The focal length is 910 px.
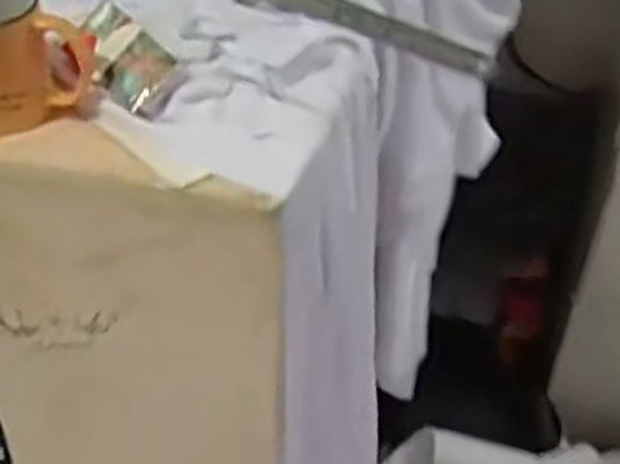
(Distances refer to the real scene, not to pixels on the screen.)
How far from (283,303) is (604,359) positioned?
3.570 ft

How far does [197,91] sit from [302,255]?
15.4 centimetres

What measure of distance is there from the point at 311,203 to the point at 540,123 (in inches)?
47.23

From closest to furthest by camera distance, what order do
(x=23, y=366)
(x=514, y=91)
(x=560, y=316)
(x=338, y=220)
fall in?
1. (x=338, y=220)
2. (x=23, y=366)
3. (x=560, y=316)
4. (x=514, y=91)

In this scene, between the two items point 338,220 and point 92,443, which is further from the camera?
point 92,443

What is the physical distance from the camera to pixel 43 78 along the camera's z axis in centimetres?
70.2

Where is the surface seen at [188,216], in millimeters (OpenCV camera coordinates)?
(-93, -12, 682)

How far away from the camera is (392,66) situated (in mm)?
913

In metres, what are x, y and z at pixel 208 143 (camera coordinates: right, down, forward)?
(-0.081, -0.070, 0.716)

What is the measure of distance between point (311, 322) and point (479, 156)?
0.529 metres

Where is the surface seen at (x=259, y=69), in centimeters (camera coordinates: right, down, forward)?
(-4.2, -13.1, 73.5)

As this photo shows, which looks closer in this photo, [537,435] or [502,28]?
[502,28]

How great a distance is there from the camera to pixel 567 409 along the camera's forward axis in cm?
170.8

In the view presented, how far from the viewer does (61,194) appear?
0.684m

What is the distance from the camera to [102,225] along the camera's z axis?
709 millimetres

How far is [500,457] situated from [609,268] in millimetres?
419

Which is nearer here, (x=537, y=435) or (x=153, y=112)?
(x=153, y=112)

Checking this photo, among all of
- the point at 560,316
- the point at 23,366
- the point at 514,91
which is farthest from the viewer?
the point at 514,91

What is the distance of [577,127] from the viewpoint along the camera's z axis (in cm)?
176.5

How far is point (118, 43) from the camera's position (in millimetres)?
717

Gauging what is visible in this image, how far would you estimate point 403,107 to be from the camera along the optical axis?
0.942 m

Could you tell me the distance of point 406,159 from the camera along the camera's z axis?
0.993 metres

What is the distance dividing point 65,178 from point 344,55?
0.272m
